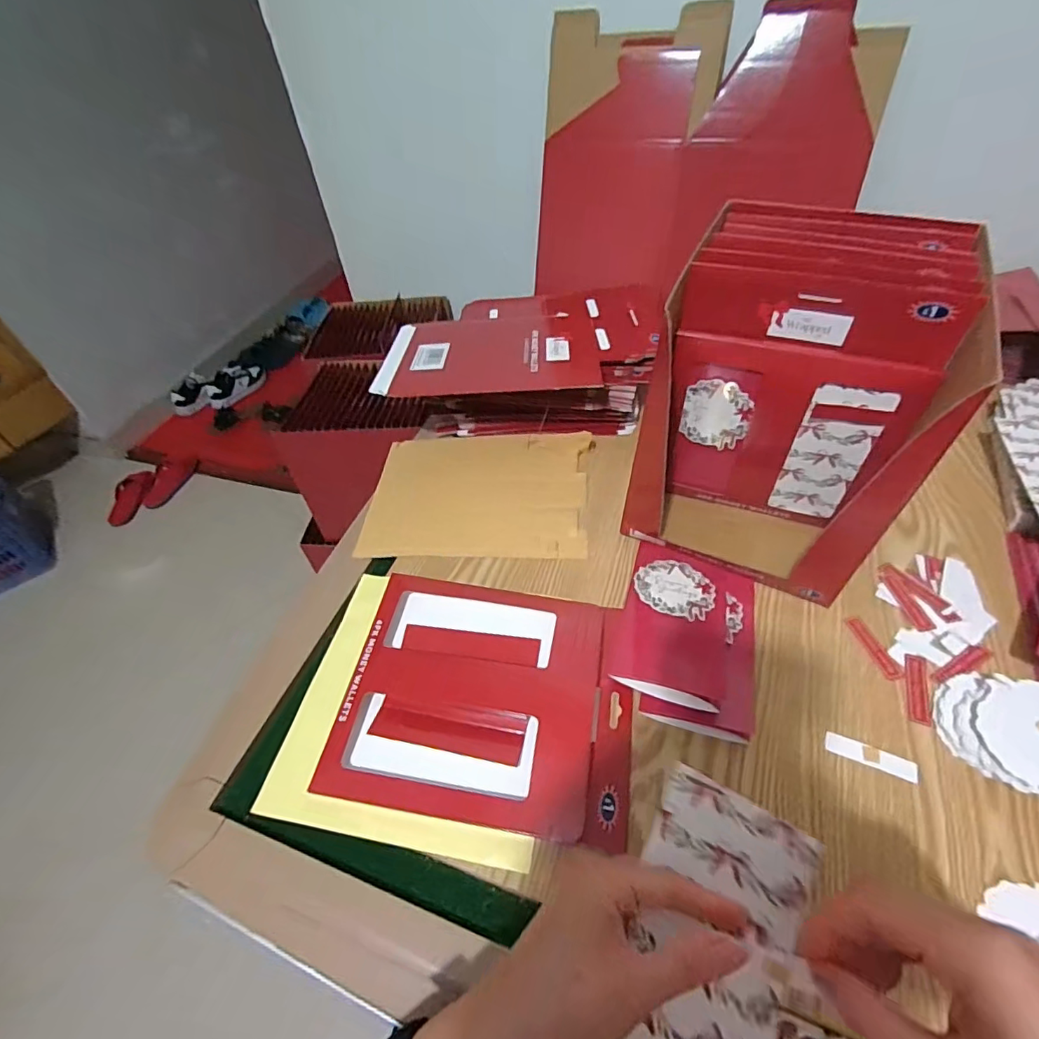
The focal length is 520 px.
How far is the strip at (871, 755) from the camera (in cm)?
38.4
